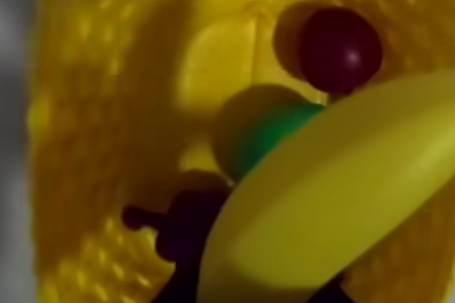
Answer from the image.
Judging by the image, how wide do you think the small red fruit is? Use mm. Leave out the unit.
44

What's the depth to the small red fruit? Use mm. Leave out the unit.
196

